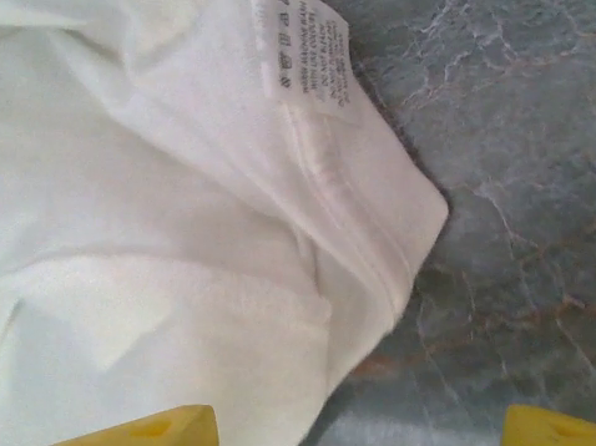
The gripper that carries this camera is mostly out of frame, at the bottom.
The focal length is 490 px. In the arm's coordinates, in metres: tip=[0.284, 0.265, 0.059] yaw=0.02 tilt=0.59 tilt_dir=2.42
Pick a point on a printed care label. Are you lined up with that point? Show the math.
Printed care label: pixel (304, 55)
Going straight down, the gripper lands at: (427, 366)
Offset right in the image: about -0.021 m
Offset up in the image: about 0.076 m
Image right, in the arm's axes = (cos(yaw), sin(yaw)) = (cos(0.02), sin(0.02)) = (1.000, 0.020)
Image up, in the arm's axes = (-sin(yaw), cos(yaw)) = (-0.020, 1.000)
Move = offset right * image right + offset up * image up = -0.021 * (1.000, 0.020) + 0.076 * (-0.020, 1.000) = (-0.023, 0.076) m
New position = tip + move = (0.284, 0.265) + (-0.023, 0.076) = (0.261, 0.341) m
Length of the move = sqrt((-0.023)^2 + 0.076^2) = 0.079 m
Lined up (within 0.02 m)? 0.079 >= 0.02, so no
